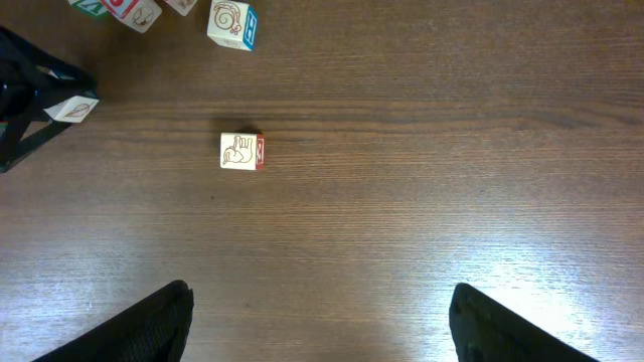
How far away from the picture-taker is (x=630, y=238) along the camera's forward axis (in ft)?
0.945

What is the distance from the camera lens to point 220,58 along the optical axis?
0.298m

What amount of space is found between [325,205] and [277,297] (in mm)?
103

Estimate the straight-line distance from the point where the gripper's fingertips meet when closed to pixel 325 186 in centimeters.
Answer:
21.0

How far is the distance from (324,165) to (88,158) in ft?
0.762

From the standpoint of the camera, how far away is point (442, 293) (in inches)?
12.04

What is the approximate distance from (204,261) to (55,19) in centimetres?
27.0

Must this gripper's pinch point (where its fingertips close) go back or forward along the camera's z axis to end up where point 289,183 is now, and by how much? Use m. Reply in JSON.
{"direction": "forward", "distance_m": 0.210}

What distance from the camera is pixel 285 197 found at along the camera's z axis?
1.007ft

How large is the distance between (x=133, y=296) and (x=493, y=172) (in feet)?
1.210

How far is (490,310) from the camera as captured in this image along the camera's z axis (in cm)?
7.5

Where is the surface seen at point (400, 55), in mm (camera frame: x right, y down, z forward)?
(72, -109, 286)

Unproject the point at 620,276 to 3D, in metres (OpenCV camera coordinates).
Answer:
(0.272, 0.087, 0.292)

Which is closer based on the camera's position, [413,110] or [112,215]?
[413,110]

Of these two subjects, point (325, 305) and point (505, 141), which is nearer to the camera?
point (505, 141)

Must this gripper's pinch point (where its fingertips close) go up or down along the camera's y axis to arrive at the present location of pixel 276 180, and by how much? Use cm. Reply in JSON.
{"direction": "up", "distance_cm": 3.4}

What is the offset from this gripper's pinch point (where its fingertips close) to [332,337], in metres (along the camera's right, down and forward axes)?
(0.013, 0.120, 0.224)

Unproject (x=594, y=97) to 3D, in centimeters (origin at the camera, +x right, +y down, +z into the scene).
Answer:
(23.6, -7.1, 27.8)

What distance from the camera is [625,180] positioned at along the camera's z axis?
0.283 meters

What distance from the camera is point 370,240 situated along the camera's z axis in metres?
0.305

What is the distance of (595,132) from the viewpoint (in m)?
0.280

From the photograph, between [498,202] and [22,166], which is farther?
[22,166]

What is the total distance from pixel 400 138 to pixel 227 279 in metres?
0.213

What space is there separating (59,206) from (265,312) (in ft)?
0.762

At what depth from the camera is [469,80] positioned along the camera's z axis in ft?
0.930
